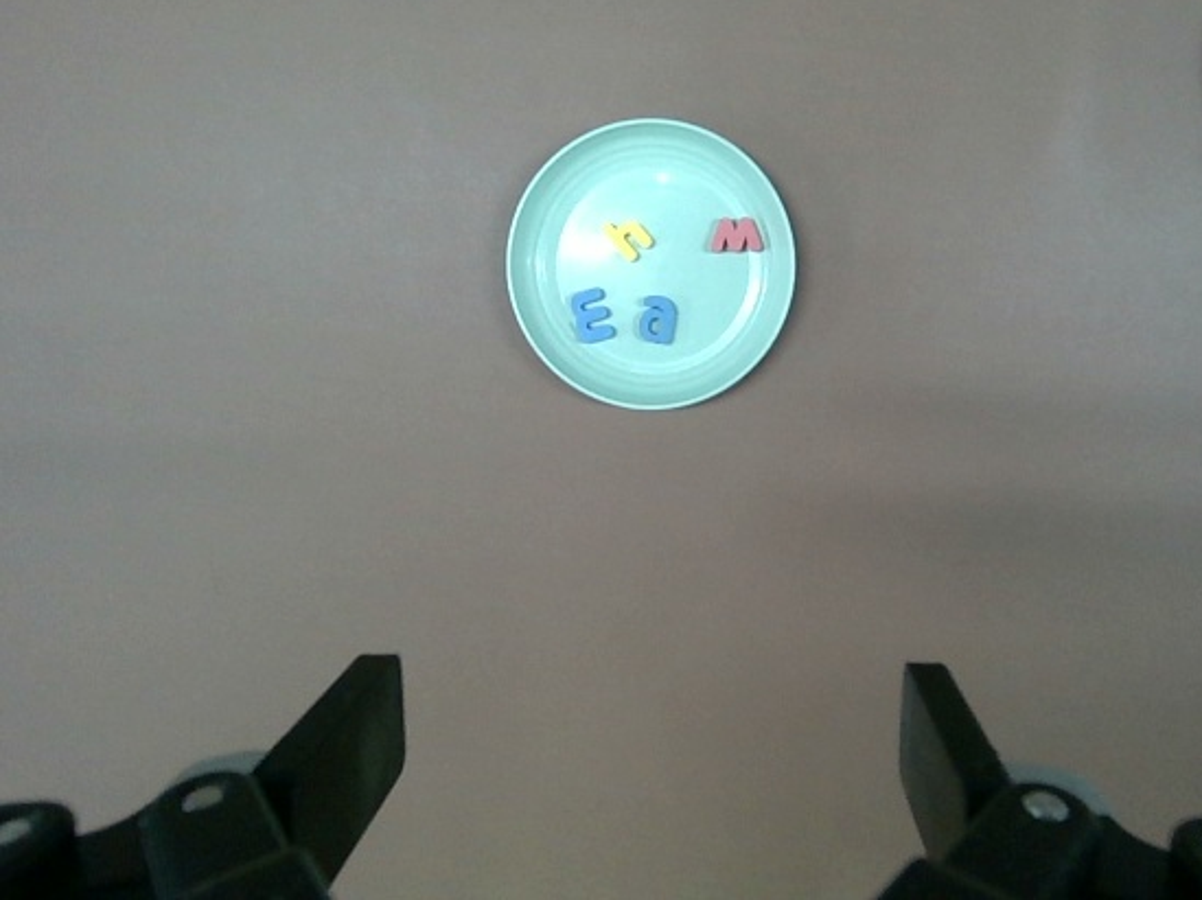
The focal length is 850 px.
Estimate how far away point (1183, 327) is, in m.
0.619
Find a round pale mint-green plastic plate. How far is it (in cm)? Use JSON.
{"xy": [668, 178], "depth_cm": 60.0}
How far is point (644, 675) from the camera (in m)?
0.642
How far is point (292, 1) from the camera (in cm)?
58.9
